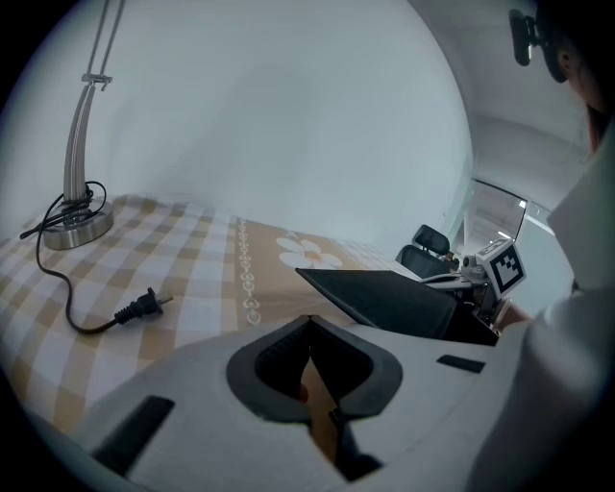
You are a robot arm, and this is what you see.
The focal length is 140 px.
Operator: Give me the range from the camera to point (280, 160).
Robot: 37.0 cm
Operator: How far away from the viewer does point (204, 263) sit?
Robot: 18.6 cm
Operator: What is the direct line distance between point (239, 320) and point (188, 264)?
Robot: 11.5 cm
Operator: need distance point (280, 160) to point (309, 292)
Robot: 35.4 cm
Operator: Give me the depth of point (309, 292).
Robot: 22.0 cm
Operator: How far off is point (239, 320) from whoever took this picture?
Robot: 13.5 cm
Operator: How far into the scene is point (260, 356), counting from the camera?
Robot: 6.1 cm
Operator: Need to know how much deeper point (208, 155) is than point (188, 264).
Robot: 11.2 cm
